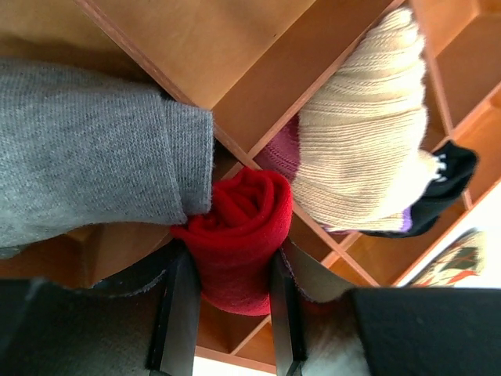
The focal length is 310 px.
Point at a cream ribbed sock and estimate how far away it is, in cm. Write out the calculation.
Location: (363, 133)
Opposite edges: (353, 52), (367, 230)
Span in the image = √((367 - 353)² + (230 - 52)²) = 179 px
Physical span ≈ 7.4 cm
Depth = focal length · physical span / span in the image = 310 · 7.4 / 179 = 12.8 cm
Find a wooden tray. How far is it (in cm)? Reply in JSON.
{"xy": [235, 47], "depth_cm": 13.6}
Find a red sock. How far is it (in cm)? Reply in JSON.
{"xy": [243, 223], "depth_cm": 10.1}
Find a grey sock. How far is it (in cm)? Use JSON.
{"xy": [87, 157], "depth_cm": 8.1}
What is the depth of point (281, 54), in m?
0.134
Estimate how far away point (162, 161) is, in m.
0.085
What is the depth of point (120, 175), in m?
0.084
